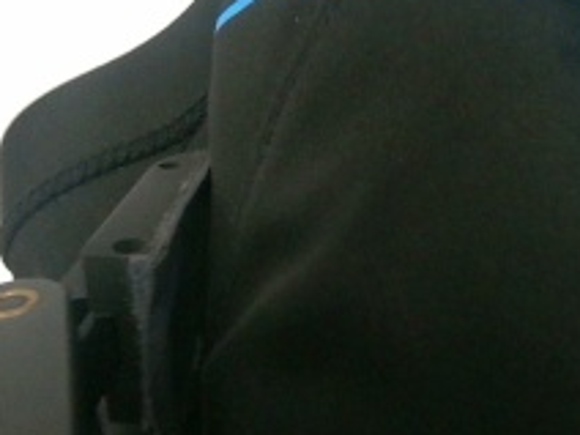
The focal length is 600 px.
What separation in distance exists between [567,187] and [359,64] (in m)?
0.03

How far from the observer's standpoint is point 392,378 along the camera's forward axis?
65 mm

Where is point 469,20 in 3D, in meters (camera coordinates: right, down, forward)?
(0.021, -0.023, 0.070)

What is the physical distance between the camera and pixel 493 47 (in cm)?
6.9

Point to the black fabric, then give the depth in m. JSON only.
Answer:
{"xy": [430, 280], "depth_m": 0.064}

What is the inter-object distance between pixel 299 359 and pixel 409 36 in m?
0.04

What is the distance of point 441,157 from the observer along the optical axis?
6.7 centimetres

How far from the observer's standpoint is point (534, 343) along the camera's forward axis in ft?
0.20

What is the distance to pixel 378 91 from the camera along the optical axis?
71mm

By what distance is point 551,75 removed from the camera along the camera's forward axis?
0.07 metres

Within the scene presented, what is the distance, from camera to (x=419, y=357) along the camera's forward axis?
6.4 centimetres

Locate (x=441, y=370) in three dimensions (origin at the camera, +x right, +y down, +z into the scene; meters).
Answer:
(0.017, 0.017, 0.063)

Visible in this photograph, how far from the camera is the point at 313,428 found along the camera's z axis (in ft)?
0.22

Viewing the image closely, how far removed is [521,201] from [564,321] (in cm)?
1.4
